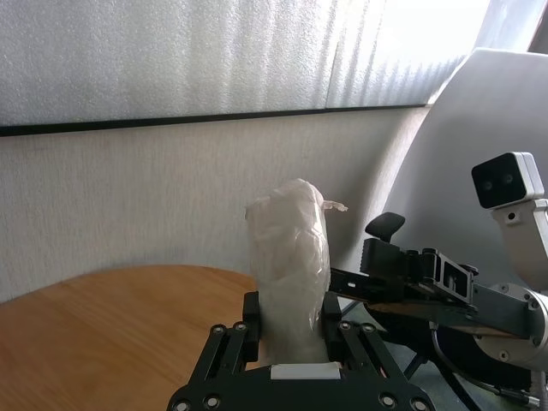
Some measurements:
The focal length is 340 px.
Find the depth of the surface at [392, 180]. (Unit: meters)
Roughly 1.421 meters.

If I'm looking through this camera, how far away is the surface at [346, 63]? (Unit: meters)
Roughly 0.791 meters.

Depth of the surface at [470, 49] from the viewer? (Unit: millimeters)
Roughly 1356 millimeters.

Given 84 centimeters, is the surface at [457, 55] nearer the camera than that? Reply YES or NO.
NO.

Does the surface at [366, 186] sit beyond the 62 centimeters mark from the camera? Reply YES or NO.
YES.

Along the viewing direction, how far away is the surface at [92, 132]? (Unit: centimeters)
Roughly 46.1 centimeters.

